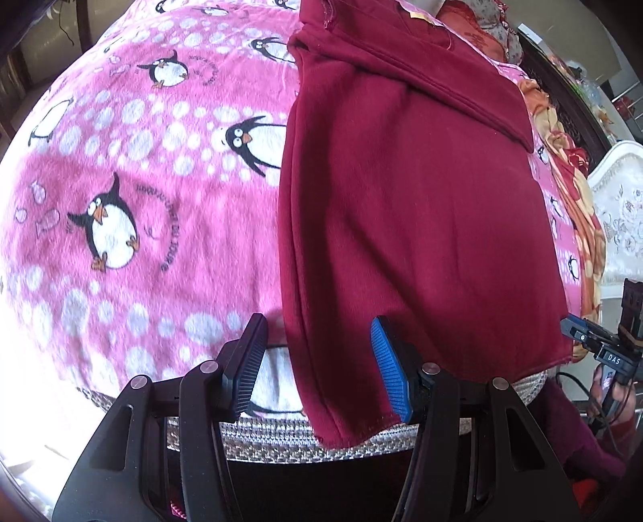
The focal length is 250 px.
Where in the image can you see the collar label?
(418, 14)

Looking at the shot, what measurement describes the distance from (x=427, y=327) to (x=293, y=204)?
0.362ft

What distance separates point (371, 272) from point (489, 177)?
0.194 meters

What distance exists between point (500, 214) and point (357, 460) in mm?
251

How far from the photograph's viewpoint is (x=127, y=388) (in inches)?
2.30

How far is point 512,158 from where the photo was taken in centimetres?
23.9

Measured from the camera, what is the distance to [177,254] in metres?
0.114

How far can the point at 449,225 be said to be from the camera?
0.171 m

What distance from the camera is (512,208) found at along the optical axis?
0.205 metres

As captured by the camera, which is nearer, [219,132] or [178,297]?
[178,297]

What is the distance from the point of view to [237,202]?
0.439 ft

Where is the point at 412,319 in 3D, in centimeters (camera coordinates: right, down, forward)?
(5.5, 3.3, 13.4)

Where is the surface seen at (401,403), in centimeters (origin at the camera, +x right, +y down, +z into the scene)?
(2.8, 4.8, 7.1)

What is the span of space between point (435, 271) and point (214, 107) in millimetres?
193

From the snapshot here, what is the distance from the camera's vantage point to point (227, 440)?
0.349 feet

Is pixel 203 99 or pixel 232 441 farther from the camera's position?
pixel 203 99

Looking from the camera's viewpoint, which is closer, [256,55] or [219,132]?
[219,132]

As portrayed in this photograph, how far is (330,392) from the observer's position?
109 mm
